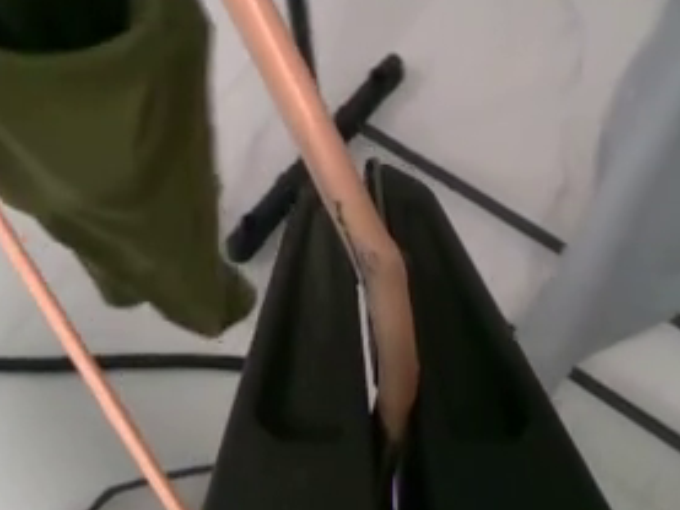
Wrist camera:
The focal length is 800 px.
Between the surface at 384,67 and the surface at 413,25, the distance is 13 cm.
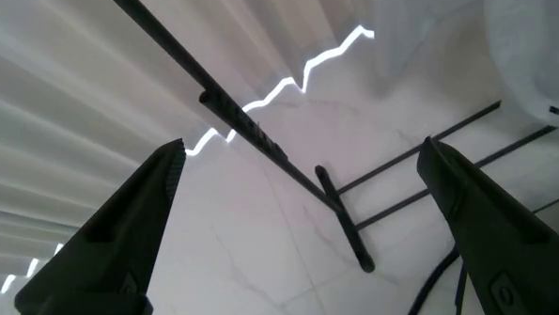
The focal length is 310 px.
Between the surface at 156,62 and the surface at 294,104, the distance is 59 cm.
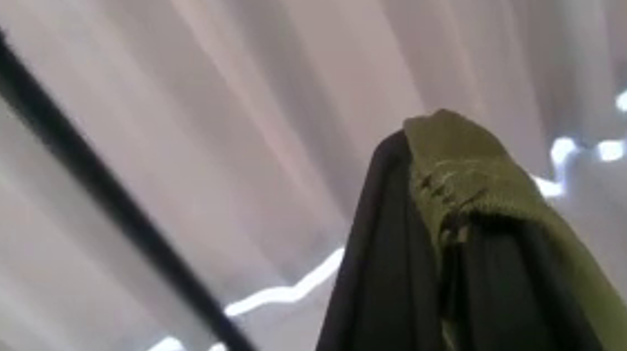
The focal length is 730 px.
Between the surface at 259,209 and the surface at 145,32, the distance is 45 cm.
